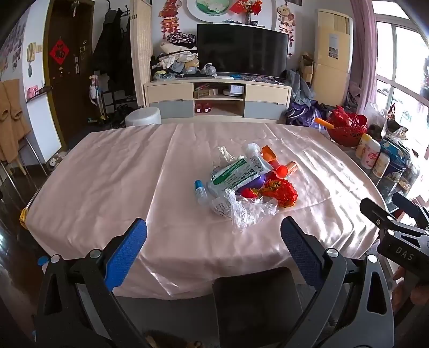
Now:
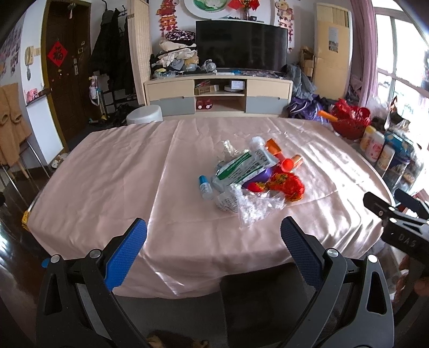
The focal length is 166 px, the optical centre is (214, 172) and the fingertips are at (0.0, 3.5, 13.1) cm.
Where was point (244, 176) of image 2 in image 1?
[238, 182]
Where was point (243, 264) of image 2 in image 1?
[235, 267]
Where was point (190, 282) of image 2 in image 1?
[184, 283]
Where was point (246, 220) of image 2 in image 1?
[239, 225]
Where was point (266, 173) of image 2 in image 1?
[260, 179]
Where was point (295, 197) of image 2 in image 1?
[288, 204]
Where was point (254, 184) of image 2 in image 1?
[248, 190]
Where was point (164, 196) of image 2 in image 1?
[160, 200]
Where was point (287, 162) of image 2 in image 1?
[281, 169]
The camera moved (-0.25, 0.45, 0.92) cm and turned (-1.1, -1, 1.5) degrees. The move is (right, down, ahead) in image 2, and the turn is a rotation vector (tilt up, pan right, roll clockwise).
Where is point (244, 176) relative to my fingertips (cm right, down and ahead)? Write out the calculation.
In image 1: (238, 182)
Lens distortion: small
With the camera's turn undone = (238, 182) rotated by (1.1, 1, -1.5) degrees = (241, 178)
Shift in x = 241 - 244 = -3 px, too small to triangulate
Depth by eye ≈ 29.1 cm
Right of the camera = (x - centre x) · depth / focal length = (244 - 214) · 29.1 / 166 = 5.3 cm
Down from the camera = (y - centre y) · depth / focal length = (176 - 172) · 29.1 / 166 = 0.7 cm
Offset = (right, down, depth) - fingertips = (5.3, 0.7, 29.1) - (0.0, 3.5, 13.1) = (5.3, -2.8, 16.0) cm
Between the fingers? no
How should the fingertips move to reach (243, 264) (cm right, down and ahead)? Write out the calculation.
In image 1: (235, 267)
Lens distortion: too large to triangulate
Depth by eye ≈ 22.8 cm
Right of the camera ≈ 4.5 cm
Down from the camera ≈ 14.4 cm
Offset = (right, down, depth) - fingertips = (4.5, 14.4, 22.8) - (0.0, 3.5, 13.1) = (4.5, 10.9, 9.7) cm
Between the fingers? no
